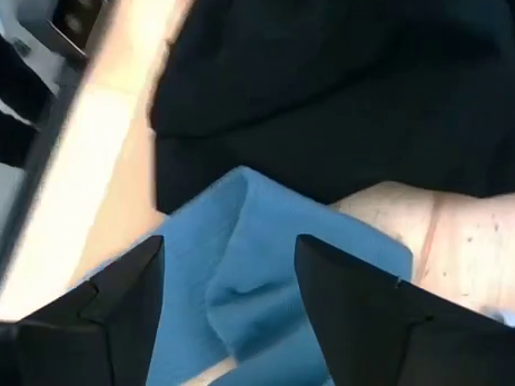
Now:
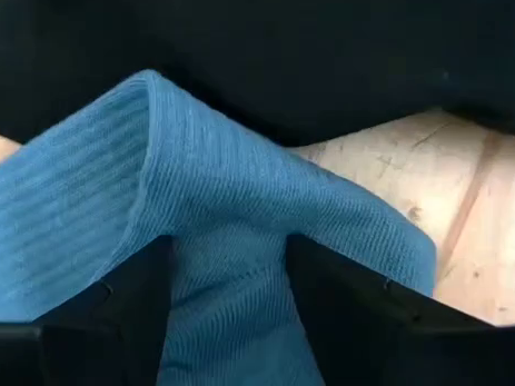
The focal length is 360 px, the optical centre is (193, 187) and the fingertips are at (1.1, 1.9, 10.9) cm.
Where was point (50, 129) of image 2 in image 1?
[184, 205]
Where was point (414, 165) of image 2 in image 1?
[394, 212]
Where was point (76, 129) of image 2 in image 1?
[200, 202]
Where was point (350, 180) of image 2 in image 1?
[356, 218]
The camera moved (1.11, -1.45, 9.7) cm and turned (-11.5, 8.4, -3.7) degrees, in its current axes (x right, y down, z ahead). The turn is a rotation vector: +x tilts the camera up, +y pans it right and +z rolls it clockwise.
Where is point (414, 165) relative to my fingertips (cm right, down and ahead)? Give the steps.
Match in image 1: (394, 212)
Lens distortion: small
Without the rotation = (394, 212) rotated by (11.5, -8.4, 3.7) degrees = (330, 151)
Shift in x = 330 − 414 = -84 px
Pixels from centre = 330 − 193 = 137 px
Depth = (focal length × move right − pixels from centre × move ahead) ÷ shift = (360 × 1.11 − 137 × 9.7) ÷ (-84) = (399.6 − 1328.9) ÷ (-84) = -929.3 ÷ (-84) = 11.1 cm
Right of the camera = (x − centre x) × depth ÷ focal length = (414 − 193) × 11.1 ÷ 360 = 6.8 cm
Down from the camera = (y − centre y) × depth ÷ focal length = (165 − 187) × 11.1 ÷ 360 = -0.7 cm
From the fingertips = (right, down, depth) − fingertips = (6.8, -0.7, 11.1) − (1.1, 1.9, 10.9) = (5.7, -2.6, 0.2) cm
Is that point where the fingertips would close? no
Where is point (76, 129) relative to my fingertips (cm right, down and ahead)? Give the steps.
Match in image 1: (200, 202)
Lens distortion: small
Without the rotation = (200, 202) rotated by (11.5, -8.4, 3.7) degrees = (148, 128)
Shift in x = 148 − 76 = 72 px
Pixels from centre = 148 − 193 = -45 px
Depth = (focal length × move right − pixels from centre × move ahead) ÷ shift = (360 × 1.11 − (-45) × 9.7) ÷ 72 = (399.6 − (-436.5)) ÷ 72 = 836.1 ÷ 72 = 11.6 cm
Right of the camera = (x − centre x) × depth ÷ focal length = (76 − 193) × 11.6 ÷ 360 = -3.8 cm
Down from the camera = (y − centre y) × depth ÷ focal length = (129 − 187) × 11.6 ÷ 360 = -1.9 cm
From the fingertips = (right, down, depth) − fingertips = (-3.8, -1.9, 11.6) − (1.1, 1.9, 10.9) = (-4.9, -3.8, 0.7) cm
Is that point where the fingertips would close? no
